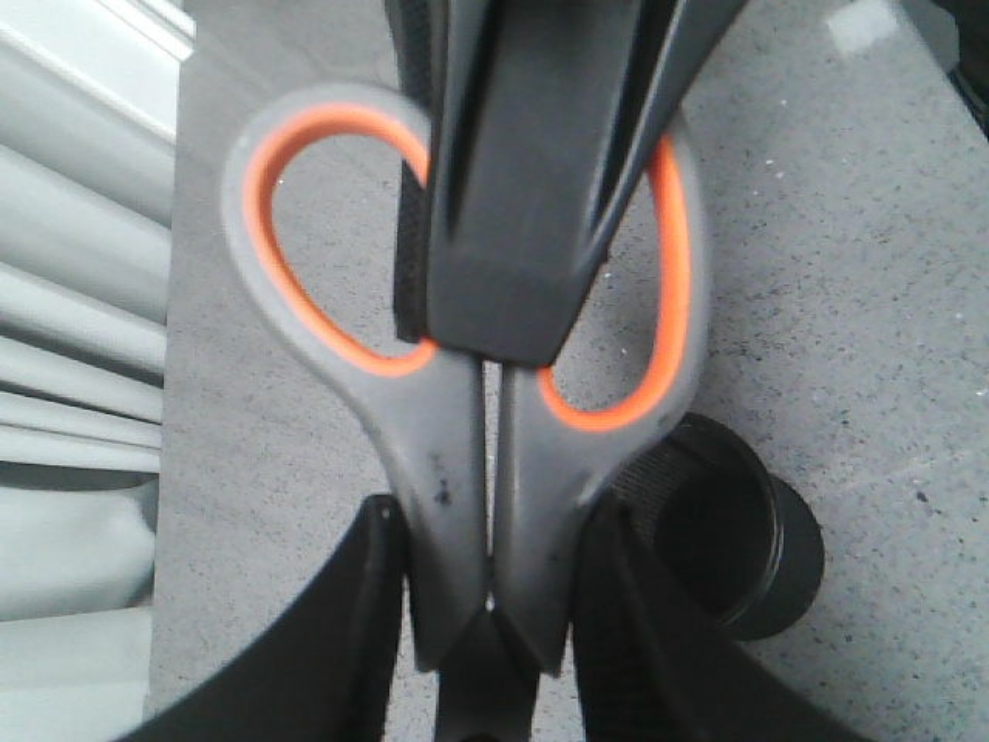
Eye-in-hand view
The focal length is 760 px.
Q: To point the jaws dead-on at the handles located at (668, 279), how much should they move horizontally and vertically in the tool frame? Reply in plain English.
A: The in-plane displacement from the gripper axis to the handles located at (668, 279) amounts to 2.6 cm right and 4.1 cm up.
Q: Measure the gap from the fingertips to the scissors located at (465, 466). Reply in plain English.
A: Distance from the claw tips to the scissors located at (465, 466) is estimated at 2.0 cm.
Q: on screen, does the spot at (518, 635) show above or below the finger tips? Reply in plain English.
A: In the camera image, the spot at (518, 635) is below the finger tips.
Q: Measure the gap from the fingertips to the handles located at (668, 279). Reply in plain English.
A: Distance from the claw tips to the handles located at (668, 279) is estimated at 5.0 cm.
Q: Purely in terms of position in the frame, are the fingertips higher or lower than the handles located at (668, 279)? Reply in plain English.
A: In the frame, the fingertips appear lower than the handles located at (668, 279).
